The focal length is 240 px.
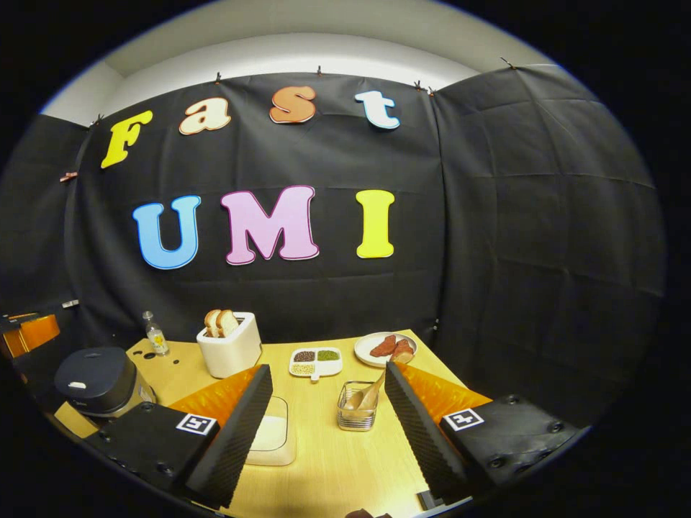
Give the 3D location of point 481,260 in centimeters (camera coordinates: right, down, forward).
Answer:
(60.3, 0.5, 88.4)

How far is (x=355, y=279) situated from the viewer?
3.053 ft

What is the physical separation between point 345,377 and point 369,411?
0.236 m

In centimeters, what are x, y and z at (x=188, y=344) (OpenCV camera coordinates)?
(-61.4, 38.4, 69.4)

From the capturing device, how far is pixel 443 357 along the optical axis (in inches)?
39.77

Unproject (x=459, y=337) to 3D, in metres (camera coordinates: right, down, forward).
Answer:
(0.558, 0.417, 0.949)

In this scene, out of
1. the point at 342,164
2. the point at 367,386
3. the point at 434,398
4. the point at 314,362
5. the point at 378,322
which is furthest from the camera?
the point at 378,322

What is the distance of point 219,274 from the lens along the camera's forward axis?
0.768 metres

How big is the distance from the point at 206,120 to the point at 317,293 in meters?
0.974

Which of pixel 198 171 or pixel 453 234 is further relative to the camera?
pixel 453 234

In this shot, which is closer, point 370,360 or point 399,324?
point 370,360

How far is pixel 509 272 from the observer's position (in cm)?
75.7

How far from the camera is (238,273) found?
788mm

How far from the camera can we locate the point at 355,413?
0.337 m

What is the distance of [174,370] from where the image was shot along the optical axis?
0.505m

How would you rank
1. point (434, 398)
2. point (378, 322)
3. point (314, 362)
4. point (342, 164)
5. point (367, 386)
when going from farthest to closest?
point (378, 322)
point (342, 164)
point (314, 362)
point (367, 386)
point (434, 398)

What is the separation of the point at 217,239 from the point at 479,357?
1.241 m

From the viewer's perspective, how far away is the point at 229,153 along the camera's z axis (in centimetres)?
72.5

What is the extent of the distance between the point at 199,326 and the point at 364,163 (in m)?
1.030

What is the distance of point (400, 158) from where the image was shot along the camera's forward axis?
0.939 metres

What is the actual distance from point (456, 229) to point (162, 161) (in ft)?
4.483

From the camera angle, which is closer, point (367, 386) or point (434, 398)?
point (434, 398)

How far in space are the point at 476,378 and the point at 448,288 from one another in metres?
0.532
